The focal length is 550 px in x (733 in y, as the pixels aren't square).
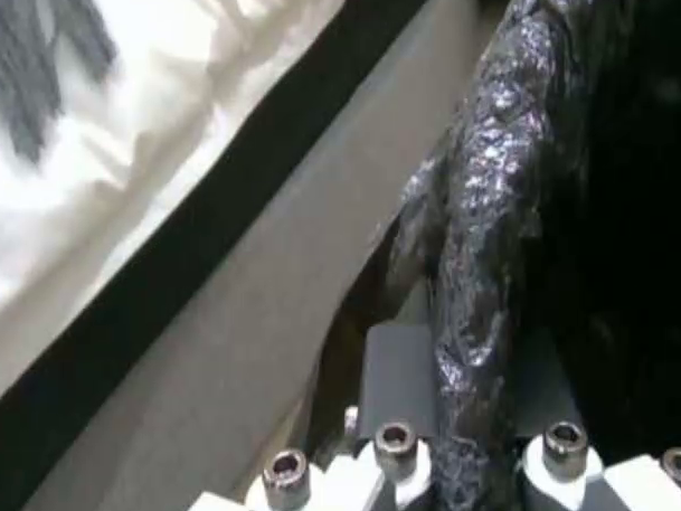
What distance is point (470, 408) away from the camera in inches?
3.63

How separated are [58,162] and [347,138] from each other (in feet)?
1.394

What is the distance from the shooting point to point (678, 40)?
0.148 m

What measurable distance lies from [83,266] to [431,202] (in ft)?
1.166

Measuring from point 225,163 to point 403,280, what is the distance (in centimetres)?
47.4

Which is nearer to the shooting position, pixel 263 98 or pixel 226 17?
pixel 226 17

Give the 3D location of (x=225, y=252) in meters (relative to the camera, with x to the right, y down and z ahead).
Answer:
(-0.120, -0.002, 0.600)

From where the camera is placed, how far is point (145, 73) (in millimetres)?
450

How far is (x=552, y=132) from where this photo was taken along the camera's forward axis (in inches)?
4.32

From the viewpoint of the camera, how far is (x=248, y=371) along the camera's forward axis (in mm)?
637

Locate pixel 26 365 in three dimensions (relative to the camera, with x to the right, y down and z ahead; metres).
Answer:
(-0.217, 0.058, 0.403)

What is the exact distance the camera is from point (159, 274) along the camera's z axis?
1.734 feet

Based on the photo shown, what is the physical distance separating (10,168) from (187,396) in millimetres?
256

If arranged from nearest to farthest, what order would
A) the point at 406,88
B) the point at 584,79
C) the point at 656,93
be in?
the point at 584,79
the point at 656,93
the point at 406,88

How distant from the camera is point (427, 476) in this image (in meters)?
0.093

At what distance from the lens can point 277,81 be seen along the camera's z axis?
63.0 centimetres

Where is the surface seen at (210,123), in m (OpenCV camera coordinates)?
(-0.114, -0.088, 0.512)

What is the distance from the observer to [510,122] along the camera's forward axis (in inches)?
4.24

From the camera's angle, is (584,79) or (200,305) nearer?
(584,79)

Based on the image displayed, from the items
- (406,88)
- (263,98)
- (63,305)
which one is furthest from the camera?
(406,88)

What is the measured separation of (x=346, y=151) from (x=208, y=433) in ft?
1.094

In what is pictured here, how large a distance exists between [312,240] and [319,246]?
13 millimetres

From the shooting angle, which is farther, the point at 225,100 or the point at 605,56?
the point at 225,100
